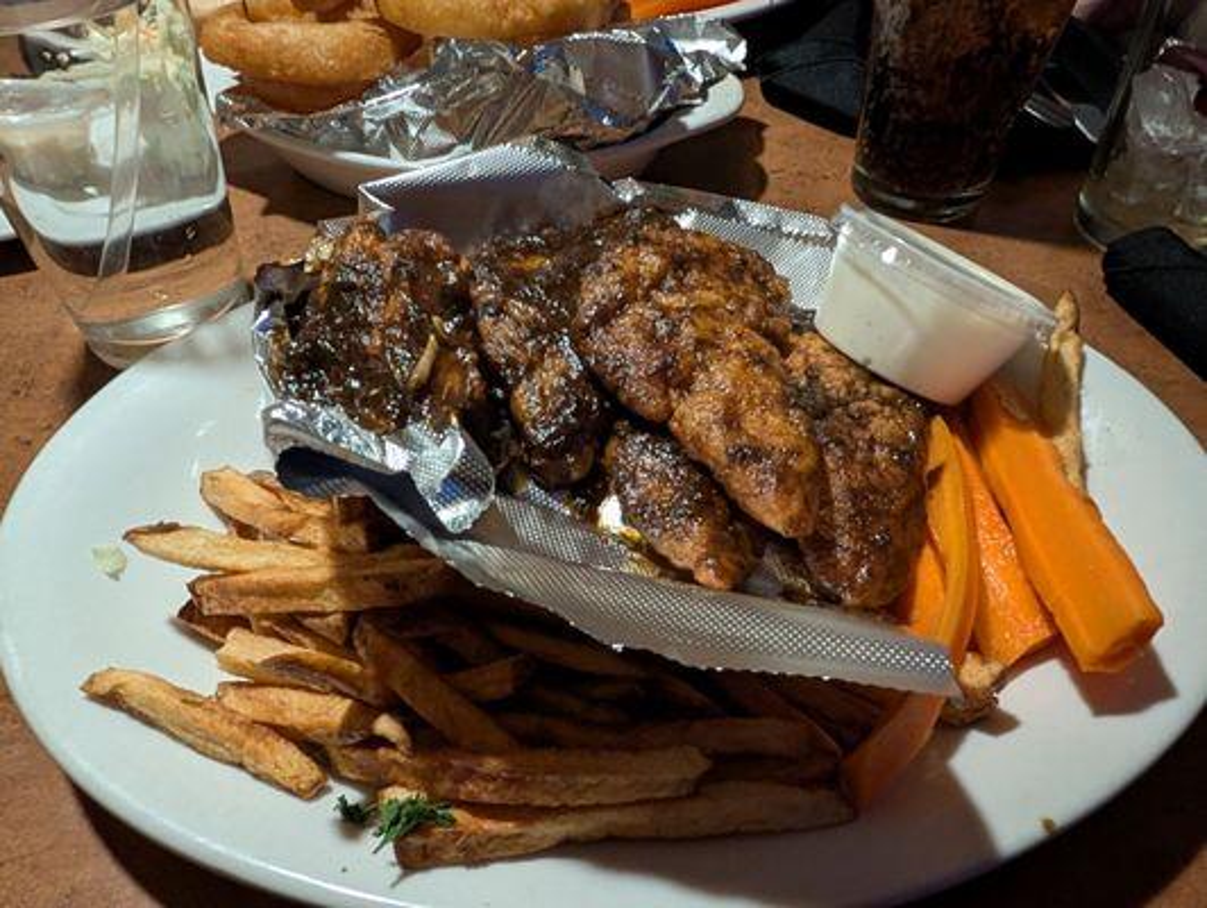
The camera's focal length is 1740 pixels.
Seen from the camera, the pile of french fries @ (x=466, y=693) lies at a depth of 40.8 cm.
Relative to the camera, the ranch dressing cup @ (x=922, y=309) sits at a depth of 46.3 cm.
Comparing point (x=398, y=287) and the white bowl with foil @ (x=384, y=166), the more distant object is the white bowl with foil @ (x=384, y=166).
In camera coordinates, the carrot stick @ (x=929, y=623) has a depth of 42.4 cm.
Judging by eye, point (x=561, y=543) is 42.6 cm from the camera.
The range from the camera to the french fry @ (x=618, y=822) is 38.7 cm.
Point (x=561, y=595) is at a depth of 39.0 cm.
Going straight from the carrot stick @ (x=929, y=623) to the ranch dressing cup @ (x=922, y=309) covers 8.9 cm.
